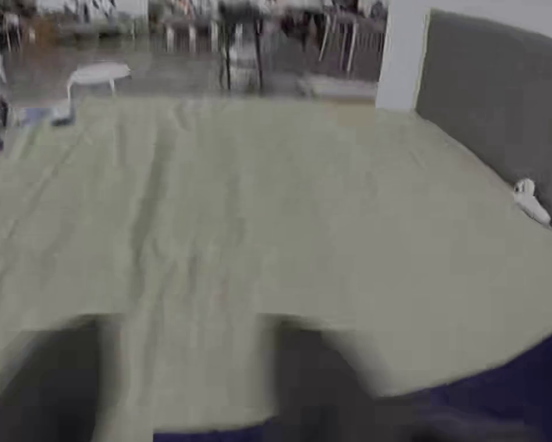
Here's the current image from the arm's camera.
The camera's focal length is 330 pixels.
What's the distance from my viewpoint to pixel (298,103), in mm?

1074

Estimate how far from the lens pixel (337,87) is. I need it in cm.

337.3

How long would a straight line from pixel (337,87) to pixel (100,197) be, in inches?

131.2

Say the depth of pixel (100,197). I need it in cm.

50.8

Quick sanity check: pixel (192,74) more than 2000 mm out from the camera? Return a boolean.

True

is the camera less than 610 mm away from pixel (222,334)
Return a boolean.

True

